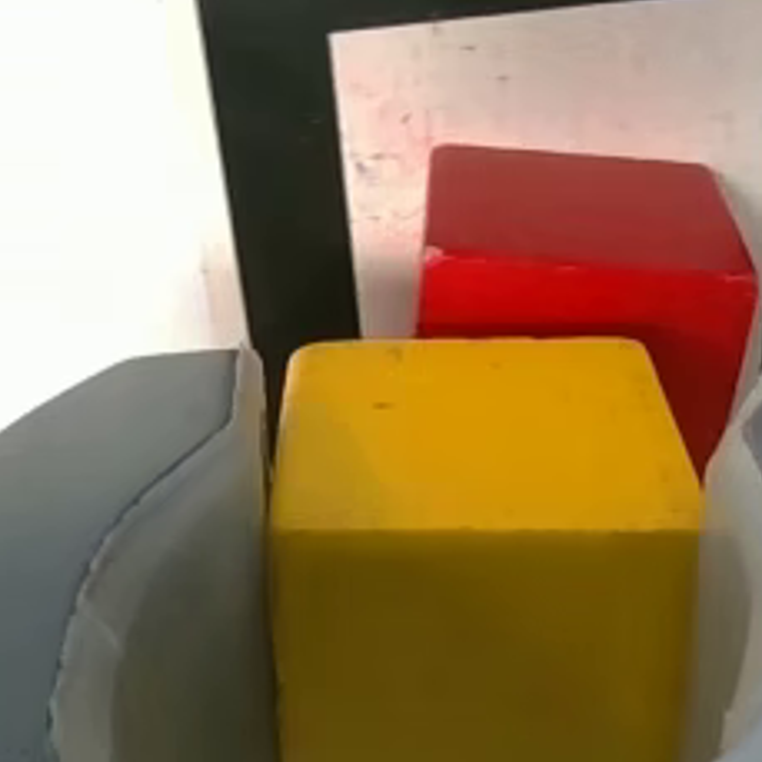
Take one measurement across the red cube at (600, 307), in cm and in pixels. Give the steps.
Physical span ≈ 3.9 cm
Edge pixels: (421, 289), (756, 323)
Span in pixels = √((756 − 421)² + (323 − 289)²) = 337 px
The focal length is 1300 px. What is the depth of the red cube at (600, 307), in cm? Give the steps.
Distance from the camera = focal length × physical span / span in pixels = 1300 × 3.9 / 337 = 15.0 cm
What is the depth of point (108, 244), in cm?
20.3
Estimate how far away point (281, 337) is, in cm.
20.8
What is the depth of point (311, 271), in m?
0.20
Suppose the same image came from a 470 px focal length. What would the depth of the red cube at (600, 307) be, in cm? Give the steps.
Distance from the camera = focal length × physical span / span in pixels = 470 × 3.9 / 337 = 5.4 cm
